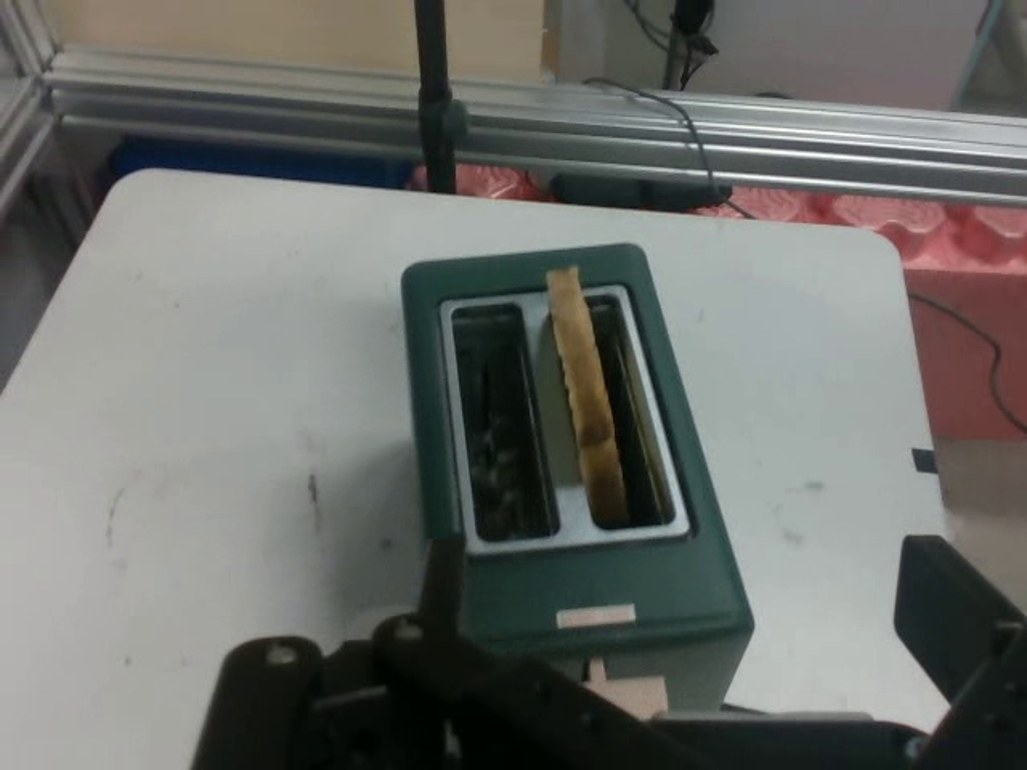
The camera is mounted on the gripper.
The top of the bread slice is 8 in above the table.
